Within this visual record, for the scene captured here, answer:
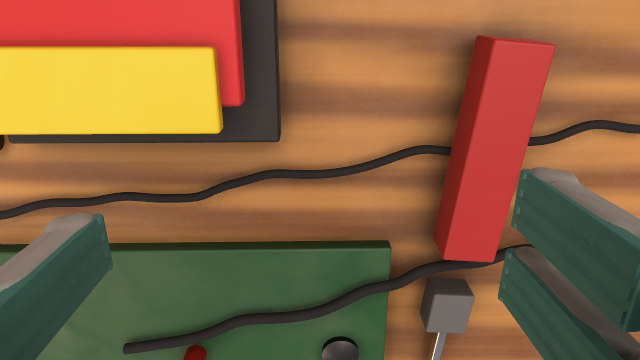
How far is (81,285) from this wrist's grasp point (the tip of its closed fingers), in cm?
6.3

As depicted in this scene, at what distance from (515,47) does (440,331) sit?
0.662ft

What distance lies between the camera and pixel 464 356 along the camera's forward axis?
351mm

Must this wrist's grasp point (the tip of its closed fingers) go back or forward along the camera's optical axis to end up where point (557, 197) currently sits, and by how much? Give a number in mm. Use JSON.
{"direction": "back", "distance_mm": 24}

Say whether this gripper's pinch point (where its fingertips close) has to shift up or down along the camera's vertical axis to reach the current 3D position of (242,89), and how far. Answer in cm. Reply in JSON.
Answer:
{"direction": "up", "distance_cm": 6.2}

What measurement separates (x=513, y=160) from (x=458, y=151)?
0.032 meters

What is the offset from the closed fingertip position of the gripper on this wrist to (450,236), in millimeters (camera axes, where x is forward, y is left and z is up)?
(144, -87, -19)

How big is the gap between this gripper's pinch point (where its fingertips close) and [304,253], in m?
0.171

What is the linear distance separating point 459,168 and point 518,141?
1.43 inches

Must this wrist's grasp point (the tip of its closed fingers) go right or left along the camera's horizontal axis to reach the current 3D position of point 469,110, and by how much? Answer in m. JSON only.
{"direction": "right", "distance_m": 0.092}

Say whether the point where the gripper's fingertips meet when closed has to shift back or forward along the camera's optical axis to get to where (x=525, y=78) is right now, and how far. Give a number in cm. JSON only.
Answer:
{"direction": "forward", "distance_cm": 10.5}

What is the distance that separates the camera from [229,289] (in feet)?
1.004

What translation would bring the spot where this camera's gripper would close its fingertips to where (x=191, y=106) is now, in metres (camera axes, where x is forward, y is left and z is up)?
(0.070, 0.057, 0.052)

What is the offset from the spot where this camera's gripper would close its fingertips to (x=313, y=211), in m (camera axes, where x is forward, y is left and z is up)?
(0.170, 0.002, -0.005)

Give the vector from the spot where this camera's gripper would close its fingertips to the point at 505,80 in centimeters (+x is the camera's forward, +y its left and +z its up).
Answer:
(10.5, -10.5, 7.2)

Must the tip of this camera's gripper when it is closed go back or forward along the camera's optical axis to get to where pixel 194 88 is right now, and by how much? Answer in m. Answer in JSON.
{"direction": "forward", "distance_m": 0.067}

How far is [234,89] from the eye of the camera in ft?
0.665

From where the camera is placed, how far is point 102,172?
28.5cm

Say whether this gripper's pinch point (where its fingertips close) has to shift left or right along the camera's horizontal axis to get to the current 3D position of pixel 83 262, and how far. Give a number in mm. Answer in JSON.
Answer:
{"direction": "left", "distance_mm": 60}

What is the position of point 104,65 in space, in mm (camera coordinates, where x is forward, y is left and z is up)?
(192, 97, 52)
